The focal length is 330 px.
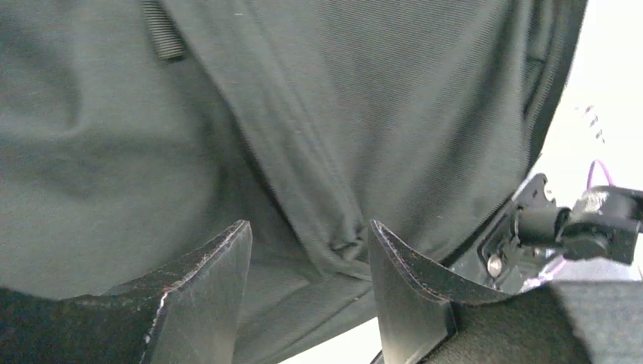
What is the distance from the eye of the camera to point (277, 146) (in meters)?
0.197

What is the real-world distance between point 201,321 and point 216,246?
0.029m

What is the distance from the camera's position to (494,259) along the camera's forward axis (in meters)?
0.462

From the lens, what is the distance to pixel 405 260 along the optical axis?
96mm

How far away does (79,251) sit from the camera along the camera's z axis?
163 millimetres

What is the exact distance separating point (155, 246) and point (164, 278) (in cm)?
11.2

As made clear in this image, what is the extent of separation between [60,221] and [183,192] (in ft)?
0.188

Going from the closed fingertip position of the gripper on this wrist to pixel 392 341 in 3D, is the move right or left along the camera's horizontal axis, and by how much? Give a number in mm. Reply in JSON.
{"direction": "right", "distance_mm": 27}

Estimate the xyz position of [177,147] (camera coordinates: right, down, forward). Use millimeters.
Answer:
(-81, -21, 180)

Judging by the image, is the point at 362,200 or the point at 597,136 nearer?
the point at 362,200

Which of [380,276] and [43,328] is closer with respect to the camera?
[43,328]

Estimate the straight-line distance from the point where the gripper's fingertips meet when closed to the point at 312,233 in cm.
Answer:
6.5

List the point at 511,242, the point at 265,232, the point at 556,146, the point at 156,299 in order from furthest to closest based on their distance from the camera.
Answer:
the point at 556,146
the point at 511,242
the point at 265,232
the point at 156,299

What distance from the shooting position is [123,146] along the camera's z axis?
16.8cm

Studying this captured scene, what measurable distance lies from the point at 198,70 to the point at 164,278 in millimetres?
136

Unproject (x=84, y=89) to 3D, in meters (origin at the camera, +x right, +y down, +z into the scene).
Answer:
(-0.120, -0.048, 0.162)

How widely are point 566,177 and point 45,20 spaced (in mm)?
706

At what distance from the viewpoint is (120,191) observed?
169 millimetres

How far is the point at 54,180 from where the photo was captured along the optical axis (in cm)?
15.6

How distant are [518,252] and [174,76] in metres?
0.506

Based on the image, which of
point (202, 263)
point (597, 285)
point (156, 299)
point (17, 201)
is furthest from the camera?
point (17, 201)

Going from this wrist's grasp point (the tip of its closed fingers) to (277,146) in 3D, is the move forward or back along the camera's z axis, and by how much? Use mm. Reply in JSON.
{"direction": "forward", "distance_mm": 47}

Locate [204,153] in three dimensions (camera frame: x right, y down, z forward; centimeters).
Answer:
(-6.8, -1.8, 18.6)

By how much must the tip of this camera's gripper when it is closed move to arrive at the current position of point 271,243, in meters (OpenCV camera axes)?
(-0.028, 0.019, 0.064)

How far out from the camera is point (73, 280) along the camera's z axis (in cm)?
16.3

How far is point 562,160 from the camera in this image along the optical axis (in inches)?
22.50

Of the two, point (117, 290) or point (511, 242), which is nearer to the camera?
point (117, 290)
